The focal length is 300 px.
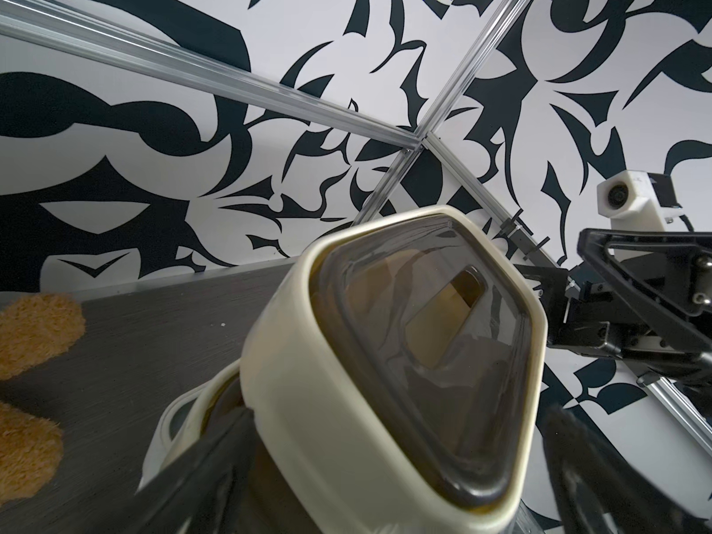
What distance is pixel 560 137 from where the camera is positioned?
0.587 meters

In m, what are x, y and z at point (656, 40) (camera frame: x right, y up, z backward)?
(0.545, 0.386, -0.464)

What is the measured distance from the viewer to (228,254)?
0.750 meters

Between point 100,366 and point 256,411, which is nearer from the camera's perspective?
point 256,411

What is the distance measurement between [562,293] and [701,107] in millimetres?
533

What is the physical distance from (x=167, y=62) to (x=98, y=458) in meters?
0.485

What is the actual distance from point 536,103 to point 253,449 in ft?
2.543

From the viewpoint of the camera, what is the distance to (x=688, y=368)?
0.184 metres

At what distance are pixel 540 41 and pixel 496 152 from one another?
22.6 cm

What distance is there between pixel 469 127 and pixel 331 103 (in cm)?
36.6

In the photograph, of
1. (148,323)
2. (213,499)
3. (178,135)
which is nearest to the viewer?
(213,499)

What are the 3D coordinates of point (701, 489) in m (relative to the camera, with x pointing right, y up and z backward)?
(0.659, -0.400, -0.502)

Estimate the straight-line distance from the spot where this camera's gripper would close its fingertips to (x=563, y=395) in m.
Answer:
0.761

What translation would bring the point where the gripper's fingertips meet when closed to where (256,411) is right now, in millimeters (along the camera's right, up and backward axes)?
(-44, 3, -8)

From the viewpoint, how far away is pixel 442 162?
76.0cm

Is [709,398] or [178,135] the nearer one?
[709,398]

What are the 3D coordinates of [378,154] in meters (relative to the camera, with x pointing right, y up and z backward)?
(0.066, 0.281, -0.785)

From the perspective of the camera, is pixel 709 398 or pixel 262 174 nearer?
pixel 709 398

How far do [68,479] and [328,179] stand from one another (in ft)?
2.051

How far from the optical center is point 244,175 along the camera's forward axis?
60.0 cm

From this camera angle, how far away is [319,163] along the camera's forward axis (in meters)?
0.693

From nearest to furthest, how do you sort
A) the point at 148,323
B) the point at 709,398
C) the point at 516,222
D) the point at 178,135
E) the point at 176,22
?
the point at 709,398 < the point at 176,22 < the point at 178,135 < the point at 148,323 < the point at 516,222

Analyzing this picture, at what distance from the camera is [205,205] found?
0.606 meters

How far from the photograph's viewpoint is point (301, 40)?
0.453 m

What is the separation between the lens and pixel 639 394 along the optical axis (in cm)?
55.0

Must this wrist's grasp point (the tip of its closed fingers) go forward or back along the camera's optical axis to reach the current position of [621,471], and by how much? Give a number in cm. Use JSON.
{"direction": "back", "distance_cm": 3.4}

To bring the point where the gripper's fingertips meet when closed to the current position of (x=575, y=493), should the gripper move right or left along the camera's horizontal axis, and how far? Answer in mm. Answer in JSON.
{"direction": "right", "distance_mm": 47}
